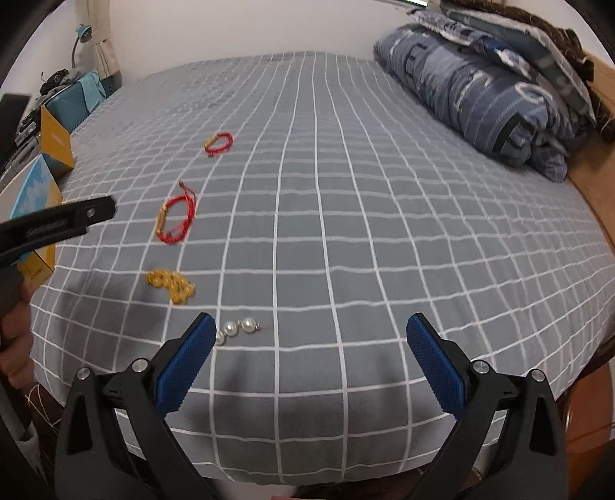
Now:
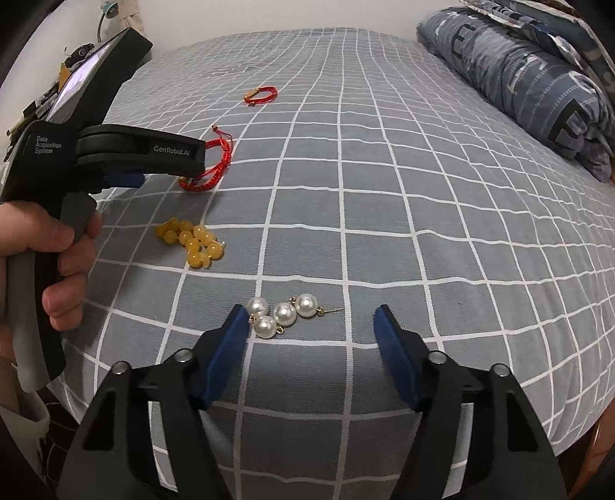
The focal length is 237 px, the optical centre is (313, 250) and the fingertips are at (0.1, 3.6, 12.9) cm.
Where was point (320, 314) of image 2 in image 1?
[257, 330]
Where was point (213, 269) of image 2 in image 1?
[188, 304]
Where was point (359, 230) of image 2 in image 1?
[286, 270]
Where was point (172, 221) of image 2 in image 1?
[157, 270]
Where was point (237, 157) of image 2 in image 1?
[200, 212]
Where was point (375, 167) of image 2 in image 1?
[304, 217]
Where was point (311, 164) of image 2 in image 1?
[254, 219]
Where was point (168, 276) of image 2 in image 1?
[159, 310]
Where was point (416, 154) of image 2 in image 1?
[342, 198]
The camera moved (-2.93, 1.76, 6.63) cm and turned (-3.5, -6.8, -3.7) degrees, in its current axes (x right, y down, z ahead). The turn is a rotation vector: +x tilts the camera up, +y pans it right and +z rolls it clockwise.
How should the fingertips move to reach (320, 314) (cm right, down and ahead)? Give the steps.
Match in image 1: (257, 330)
Lens distortion: too large to triangulate
Depth by eye ≈ 11.6 cm
Right of the camera = (x - centre x) × depth / focal length = (320 - 313) × 11.6 / 237 = 0.3 cm
Down from the camera = (y - centre y) × depth / focal length = (314 - 250) × 11.6 / 237 = 3.1 cm
Offset = (right, down, depth) - fingertips = (0.3, 3.1, 11.6) - (0.1, 3.6, 12.9) = (0.2, -0.5, -1.3) cm
Between the fingers? yes
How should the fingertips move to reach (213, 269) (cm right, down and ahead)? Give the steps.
Match in image 1: (188, 304)
Lens distortion: too large to triangulate
Depth by eye ≈ 13.2 cm
Right of the camera ≈ -6.0 cm
Down from the camera ≈ 1.1 cm
Offset = (right, down, depth) - fingertips = (-6.0, 1.1, 13.2) - (0.1, 3.6, 12.9) = (-6.1, -2.5, 0.3) cm
Between the fingers? no
